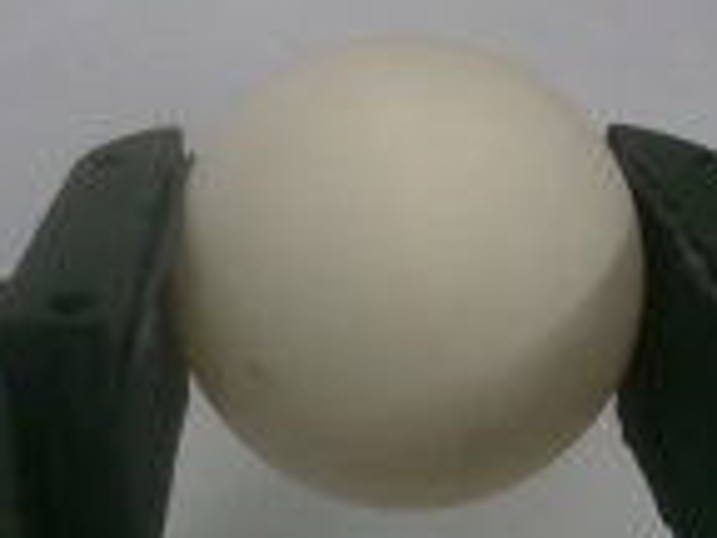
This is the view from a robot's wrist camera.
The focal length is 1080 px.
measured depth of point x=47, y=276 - 7.0 centimeters.
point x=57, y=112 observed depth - 18.1 centimeters.
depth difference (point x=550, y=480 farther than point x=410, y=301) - 10.9 centimeters.
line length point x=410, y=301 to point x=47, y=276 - 2.4 centimeters.
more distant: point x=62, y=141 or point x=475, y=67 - Point x=62, y=141.
